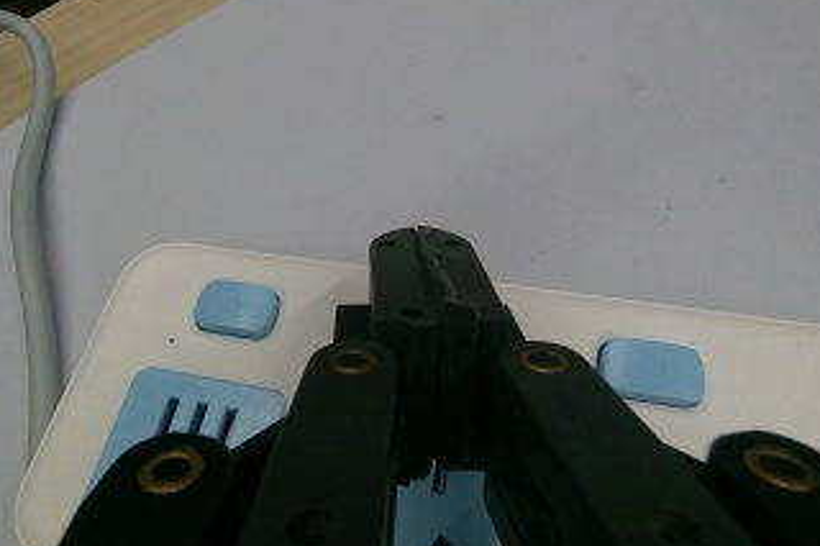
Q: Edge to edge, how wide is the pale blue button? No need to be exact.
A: 11 millimeters
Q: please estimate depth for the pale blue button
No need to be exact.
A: 120 millimeters
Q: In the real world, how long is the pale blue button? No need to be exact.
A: 18 millimeters
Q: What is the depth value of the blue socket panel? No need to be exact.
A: 110 millimeters
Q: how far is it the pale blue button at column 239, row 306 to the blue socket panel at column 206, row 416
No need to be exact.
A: 24 millimeters
